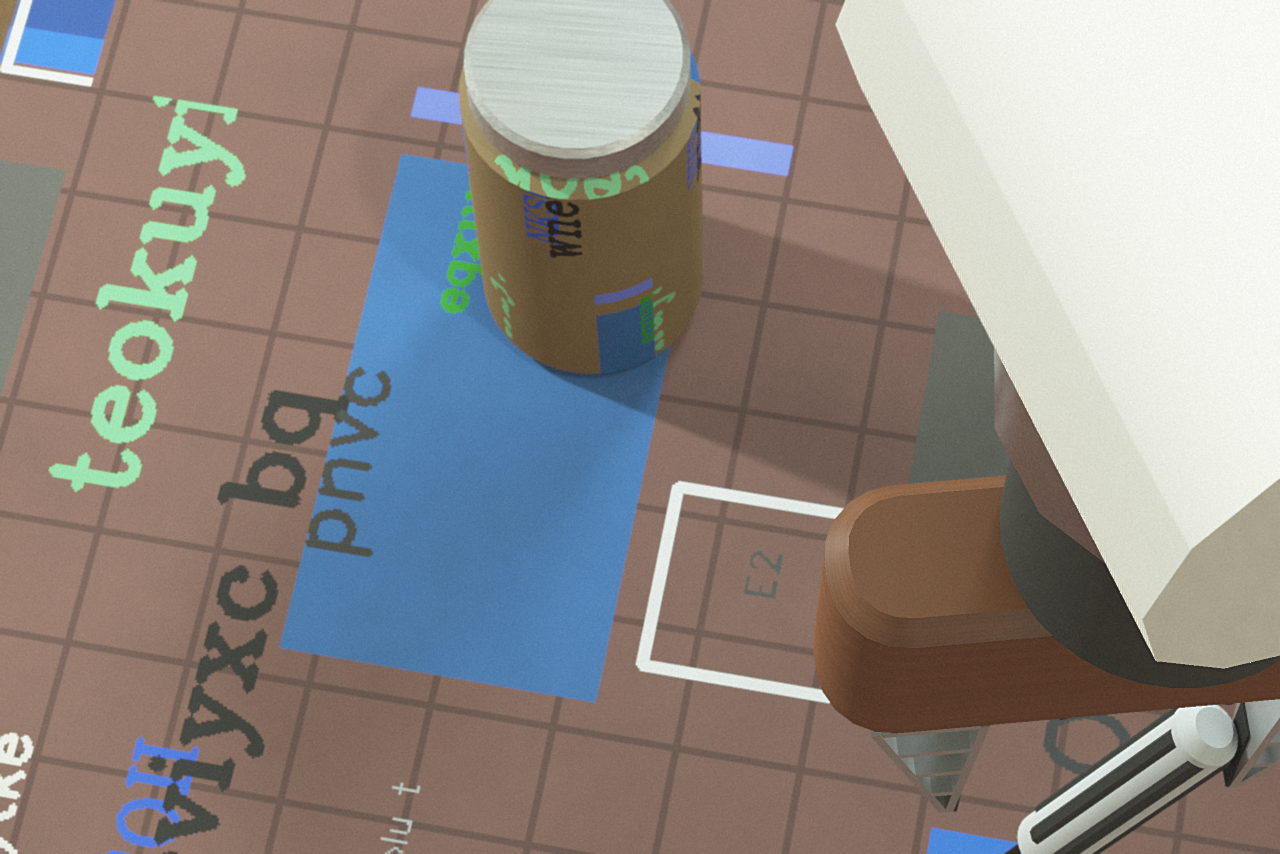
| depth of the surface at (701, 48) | 1124 mm |
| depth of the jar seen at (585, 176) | 967 mm |
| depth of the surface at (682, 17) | 1128 mm |
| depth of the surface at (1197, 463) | 531 mm |
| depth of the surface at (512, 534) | 1058 mm |
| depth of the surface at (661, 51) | 969 mm |
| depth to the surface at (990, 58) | 559 mm |
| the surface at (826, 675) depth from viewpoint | 729 mm |
